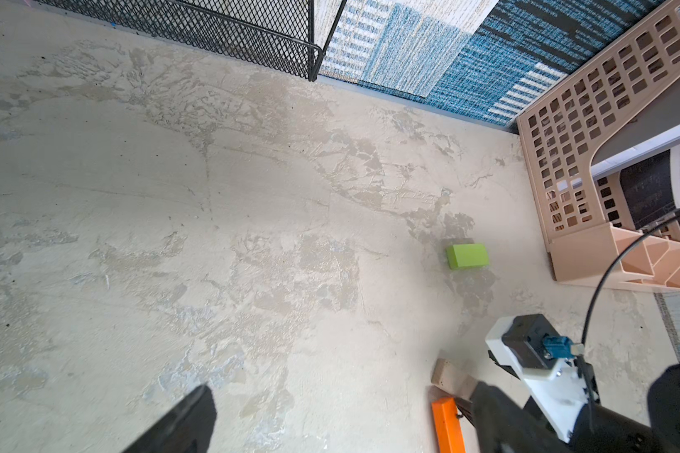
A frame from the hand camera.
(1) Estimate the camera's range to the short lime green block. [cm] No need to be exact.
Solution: 38 cm
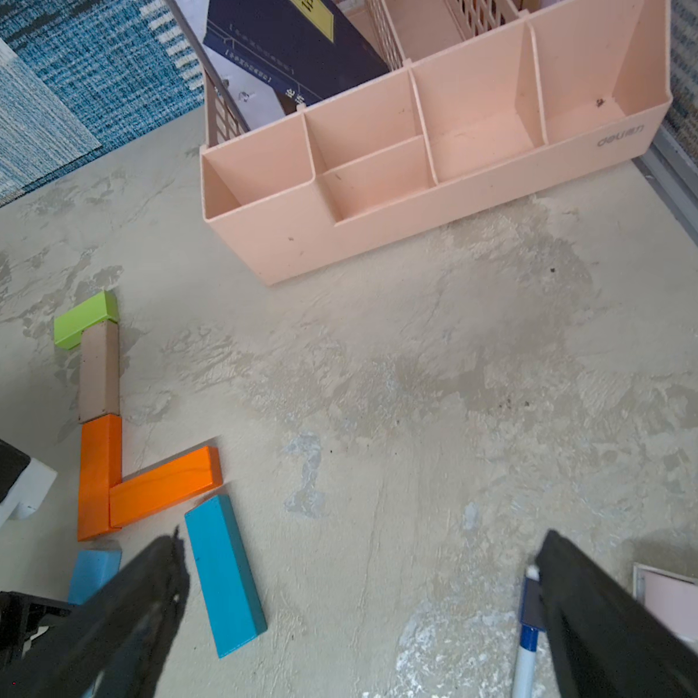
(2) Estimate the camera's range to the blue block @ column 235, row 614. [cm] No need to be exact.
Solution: 25 cm
